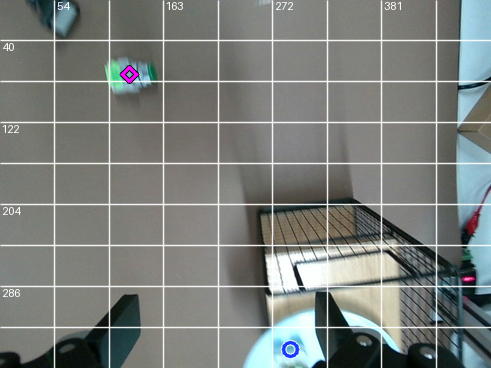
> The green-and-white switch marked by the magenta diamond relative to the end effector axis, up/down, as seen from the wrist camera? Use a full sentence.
To bring the jaws onto the green-and-white switch marked by the magenta diamond vertically in the wrist view, the gripper should travel 0.198 m up.
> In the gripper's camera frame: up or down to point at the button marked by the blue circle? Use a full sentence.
In my own camera frame, to point at the button marked by the blue circle I have to go down.
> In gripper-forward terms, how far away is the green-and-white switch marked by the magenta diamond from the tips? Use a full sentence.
Ignoring sideways offset, the green-and-white switch marked by the magenta diamond is ahead of the fingertips along the tool axis by 0.270 m.
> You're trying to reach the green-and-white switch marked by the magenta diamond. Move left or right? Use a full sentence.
The green-and-white switch marked by the magenta diamond lies to the gripper's left.
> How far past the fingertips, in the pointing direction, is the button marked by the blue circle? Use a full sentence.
Ignoring sideways offset, the button marked by the blue circle is ahead of the fingertips along the tool axis by 0.155 m.
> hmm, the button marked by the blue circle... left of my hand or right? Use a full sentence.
The side of the gripper that the button marked by the blue circle is on is the right.
